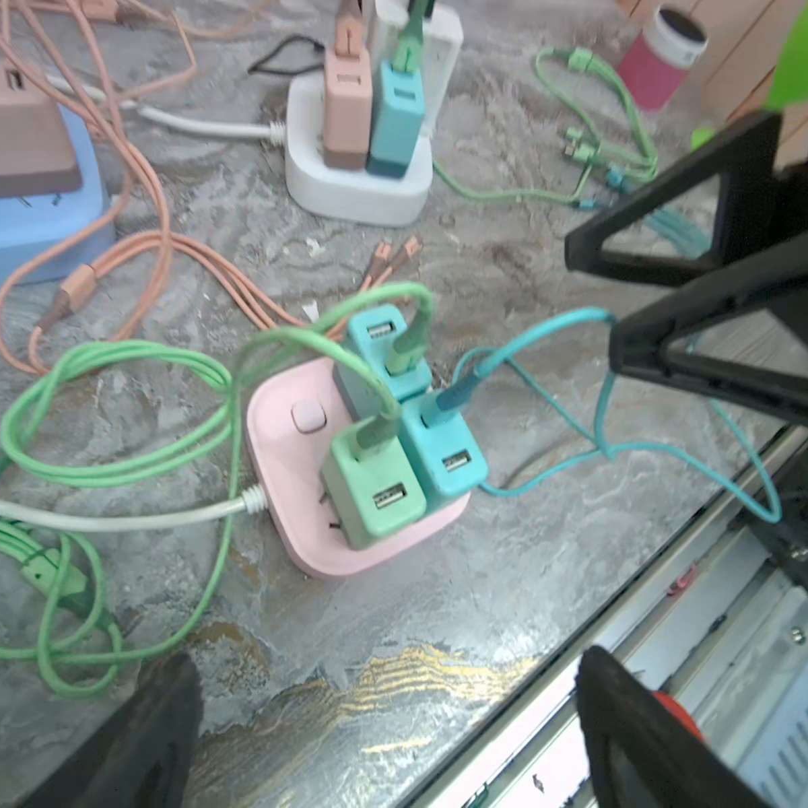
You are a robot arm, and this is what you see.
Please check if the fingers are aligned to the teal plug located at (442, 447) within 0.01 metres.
no
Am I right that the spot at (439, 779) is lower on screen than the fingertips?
yes
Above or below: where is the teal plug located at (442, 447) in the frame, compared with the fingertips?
above
